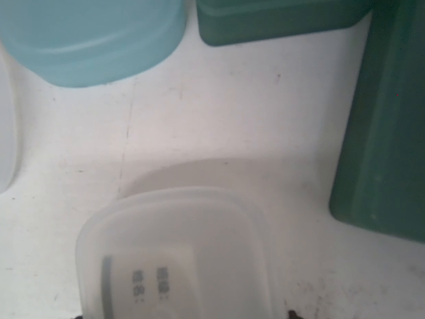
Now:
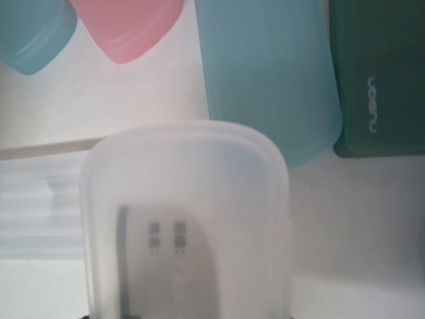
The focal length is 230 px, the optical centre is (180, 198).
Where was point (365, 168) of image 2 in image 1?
[245, 57]
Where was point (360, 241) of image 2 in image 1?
[246, 164]
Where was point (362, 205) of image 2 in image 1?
[245, 112]
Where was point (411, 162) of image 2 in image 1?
[303, 41]
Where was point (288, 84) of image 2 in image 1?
out of view
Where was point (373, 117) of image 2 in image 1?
out of view
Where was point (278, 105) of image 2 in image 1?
out of view
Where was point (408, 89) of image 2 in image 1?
out of view
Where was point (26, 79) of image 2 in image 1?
out of view
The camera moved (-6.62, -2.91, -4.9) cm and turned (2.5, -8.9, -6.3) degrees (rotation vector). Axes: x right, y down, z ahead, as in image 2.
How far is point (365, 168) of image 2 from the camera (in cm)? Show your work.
In image 1: (245, 57)
Lens distortion: small, but non-square pixels can throw off triangulation
Depth ≈ 14.1 cm
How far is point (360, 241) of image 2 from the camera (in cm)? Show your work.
In image 1: (246, 164)
Lens distortion: small
Corrected for the turn = (246, 164) rotated by (-2.5, 8.9, 6.3) degrees = (289, 182)
Parallax in x = 289 - 360 = -71 px
Pixels from centre = 289 - 180 = 109 px
Depth = (focal length × move right - pixels from centre × move ahead) / parallax = (230 × (-6.62) - 109 × (-4.9)) / (-71) = (-1522.6 - (-534.1)) / (-71) = -988.5 / (-71) = 13.9 cm
